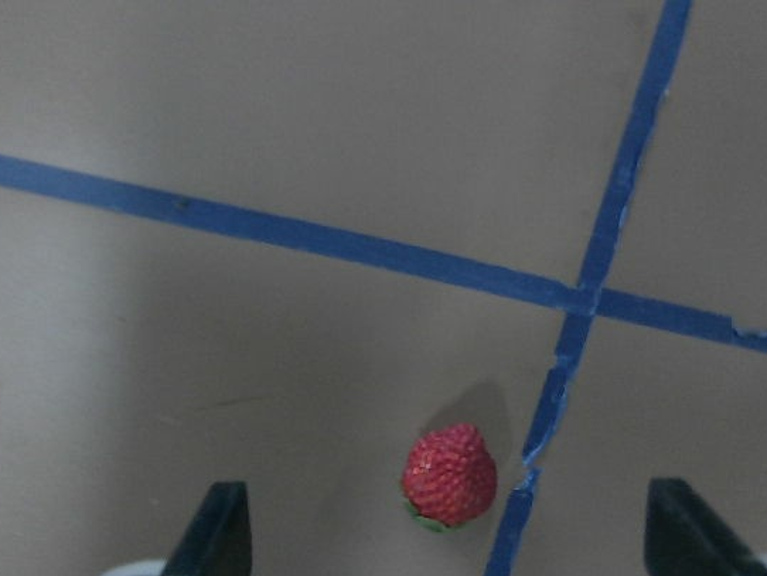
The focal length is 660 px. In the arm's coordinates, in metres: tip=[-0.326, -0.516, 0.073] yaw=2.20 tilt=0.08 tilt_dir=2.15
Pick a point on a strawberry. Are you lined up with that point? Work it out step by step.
Strawberry: pixel (450, 467)
Spot straight below the gripper: (418, 403)
Offset right in the image ≈ 0.007 m
Offset up in the image ≈ -0.014 m
Image right, in the arm's axes = (cos(yaw), sin(yaw)) = (cos(2.20), sin(2.20)) = (-0.589, 0.808)
Image up, in the arm's axes = (-sin(yaw), cos(yaw)) = (-0.808, -0.589)
Move = offset right * image right + offset up * image up = 0.007 * (-0.589, 0.808) + (-0.014) * (-0.808, -0.589) = (0.007, 0.014) m
Target = tip + move = (-0.326, -0.516) + (0.007, 0.014) = (-0.319, -0.502) m
Length of the move = sqrt(0.007^2 + 0.014^2) = 0.016 m
Lined up (within 0.02 m)? 0.016 < 0.02, so yes
